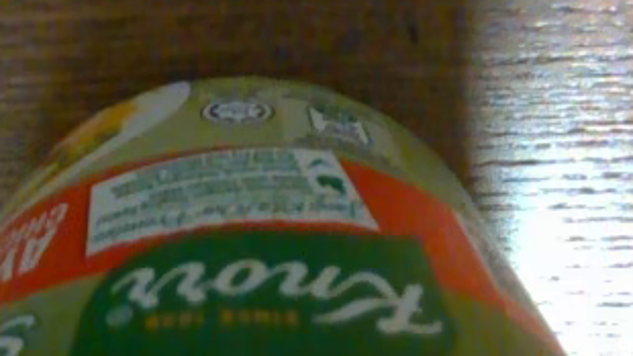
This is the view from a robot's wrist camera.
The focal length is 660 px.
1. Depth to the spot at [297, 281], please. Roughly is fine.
Looks like 0.05 m.
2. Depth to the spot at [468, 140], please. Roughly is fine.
Looks like 0.09 m.
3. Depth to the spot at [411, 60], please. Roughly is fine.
Looks like 0.08 m.
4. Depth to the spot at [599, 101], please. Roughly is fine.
Looks like 0.09 m.
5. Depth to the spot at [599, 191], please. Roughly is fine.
Looks like 0.10 m.
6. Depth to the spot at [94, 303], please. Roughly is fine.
Looks like 0.05 m.
